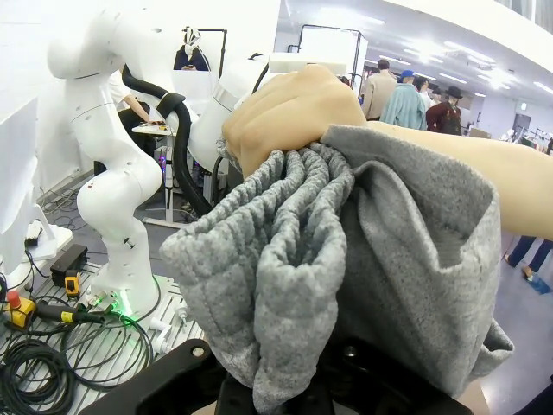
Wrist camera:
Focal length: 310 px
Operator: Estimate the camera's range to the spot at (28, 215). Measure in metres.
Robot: 0.72
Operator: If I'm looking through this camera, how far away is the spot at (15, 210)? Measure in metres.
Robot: 0.61
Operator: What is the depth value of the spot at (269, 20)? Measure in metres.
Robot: 3.47
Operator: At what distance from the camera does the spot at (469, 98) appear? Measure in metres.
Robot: 5.50
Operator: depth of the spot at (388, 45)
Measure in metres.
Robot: 5.13
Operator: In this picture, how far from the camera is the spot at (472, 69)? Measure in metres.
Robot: 4.91
